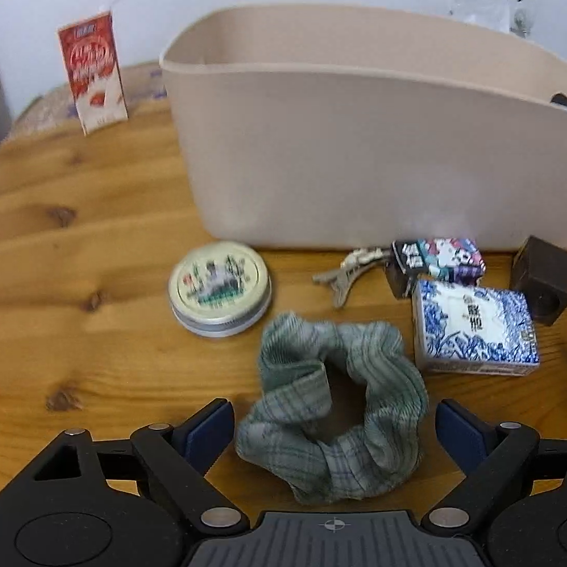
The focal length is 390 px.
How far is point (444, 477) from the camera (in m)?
0.160
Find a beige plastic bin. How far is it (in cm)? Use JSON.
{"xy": [326, 126], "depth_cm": 15.0}
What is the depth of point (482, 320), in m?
0.187
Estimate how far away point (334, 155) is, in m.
0.165
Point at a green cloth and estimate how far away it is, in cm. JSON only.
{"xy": [375, 456], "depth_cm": 13.7}
